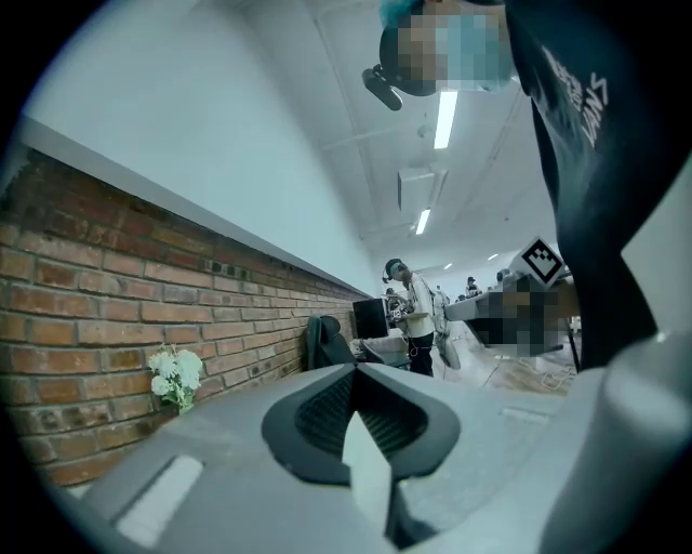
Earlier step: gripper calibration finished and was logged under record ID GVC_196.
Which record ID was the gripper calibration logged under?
GVC_196
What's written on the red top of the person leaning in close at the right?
The top is black or very dark rather than red, and the lettering on it includes "VANS".
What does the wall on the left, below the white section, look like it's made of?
Reddish-brown brick
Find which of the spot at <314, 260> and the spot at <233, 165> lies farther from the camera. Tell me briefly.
The spot at <314, 260> is the more distant one.
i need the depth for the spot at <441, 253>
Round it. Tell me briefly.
I'd say 4.2 m.
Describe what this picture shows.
A fisheye view over a gripper in a large bright room, with a masked person in dark clothing close by on the right, flowers beside a wall on the left, and other people further back.
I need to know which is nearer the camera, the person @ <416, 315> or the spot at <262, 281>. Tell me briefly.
Should be the spot at <262, 281>.
